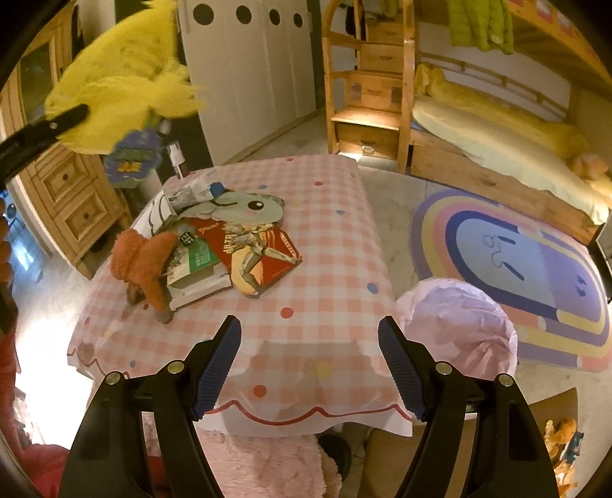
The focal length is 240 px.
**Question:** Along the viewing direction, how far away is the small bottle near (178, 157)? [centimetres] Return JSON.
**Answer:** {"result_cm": 44.9}

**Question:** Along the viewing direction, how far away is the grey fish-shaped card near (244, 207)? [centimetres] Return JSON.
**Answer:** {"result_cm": 30.9}

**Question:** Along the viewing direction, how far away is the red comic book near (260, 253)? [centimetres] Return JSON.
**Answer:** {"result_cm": 25.5}

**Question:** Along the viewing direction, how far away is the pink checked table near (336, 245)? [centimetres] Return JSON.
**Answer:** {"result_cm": 29.2}

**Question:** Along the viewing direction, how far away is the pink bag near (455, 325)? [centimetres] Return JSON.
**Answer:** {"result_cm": 44.8}

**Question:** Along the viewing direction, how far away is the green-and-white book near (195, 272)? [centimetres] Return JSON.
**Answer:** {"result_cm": 24.3}

